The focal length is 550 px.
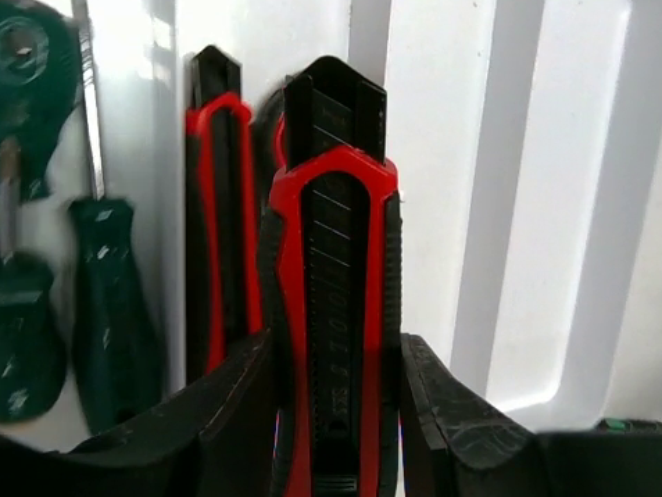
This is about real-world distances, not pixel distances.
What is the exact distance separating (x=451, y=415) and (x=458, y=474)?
36 millimetres

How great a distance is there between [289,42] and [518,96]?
0.369 feet

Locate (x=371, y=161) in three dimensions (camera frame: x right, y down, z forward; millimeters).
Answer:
(9, -19, 119)

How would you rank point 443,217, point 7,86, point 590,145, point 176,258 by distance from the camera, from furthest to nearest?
1. point 590,145
2. point 443,217
3. point 176,258
4. point 7,86

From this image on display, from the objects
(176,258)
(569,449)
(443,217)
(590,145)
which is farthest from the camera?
(590,145)

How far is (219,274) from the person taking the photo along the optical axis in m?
0.211

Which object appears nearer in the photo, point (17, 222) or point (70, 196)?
point (17, 222)

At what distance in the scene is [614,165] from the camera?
1.058 feet

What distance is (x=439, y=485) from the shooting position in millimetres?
63

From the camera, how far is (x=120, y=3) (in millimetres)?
197

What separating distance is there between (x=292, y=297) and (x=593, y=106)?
26.7 centimetres

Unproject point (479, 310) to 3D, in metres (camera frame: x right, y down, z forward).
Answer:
(0.080, 0.033, 0.288)

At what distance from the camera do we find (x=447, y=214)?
0.929 ft

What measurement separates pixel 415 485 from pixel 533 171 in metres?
0.249

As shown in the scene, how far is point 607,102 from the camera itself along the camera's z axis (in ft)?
1.046

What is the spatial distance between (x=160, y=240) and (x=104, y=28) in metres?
0.076

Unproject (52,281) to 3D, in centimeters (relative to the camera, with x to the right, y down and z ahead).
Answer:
(-9.1, 1.1, 18.1)

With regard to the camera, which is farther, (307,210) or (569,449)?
(307,210)

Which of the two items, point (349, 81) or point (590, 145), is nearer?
point (349, 81)

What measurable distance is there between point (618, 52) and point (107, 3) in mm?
273

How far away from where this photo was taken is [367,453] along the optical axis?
0.432ft

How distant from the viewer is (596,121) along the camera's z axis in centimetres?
31.9

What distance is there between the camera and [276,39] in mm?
224
